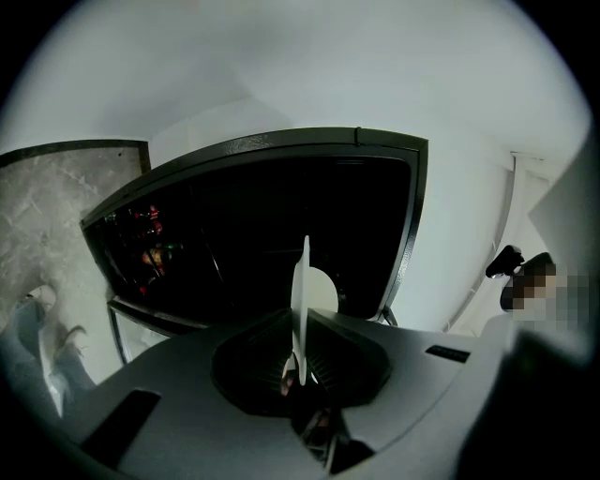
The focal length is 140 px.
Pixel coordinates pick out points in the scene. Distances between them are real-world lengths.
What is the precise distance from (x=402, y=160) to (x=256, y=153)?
0.177m

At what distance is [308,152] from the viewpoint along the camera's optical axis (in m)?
0.142

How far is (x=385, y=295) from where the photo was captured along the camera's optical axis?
0.776ft

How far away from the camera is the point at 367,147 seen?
0.449ft

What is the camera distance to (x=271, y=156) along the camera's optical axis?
14.3 cm

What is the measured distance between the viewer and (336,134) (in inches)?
5.20

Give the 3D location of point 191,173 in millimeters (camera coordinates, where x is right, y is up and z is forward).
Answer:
(-141, 87, 147)

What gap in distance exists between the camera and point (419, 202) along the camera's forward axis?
161mm

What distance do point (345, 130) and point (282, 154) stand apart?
0.247ft

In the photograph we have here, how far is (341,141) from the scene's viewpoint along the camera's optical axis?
0.135 meters

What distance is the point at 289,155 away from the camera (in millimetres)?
143

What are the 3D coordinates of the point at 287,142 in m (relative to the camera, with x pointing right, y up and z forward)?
(-0.014, 0.108, 0.136)

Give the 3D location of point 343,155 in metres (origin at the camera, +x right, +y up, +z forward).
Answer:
(0.049, 0.097, 0.142)

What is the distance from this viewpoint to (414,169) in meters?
0.143
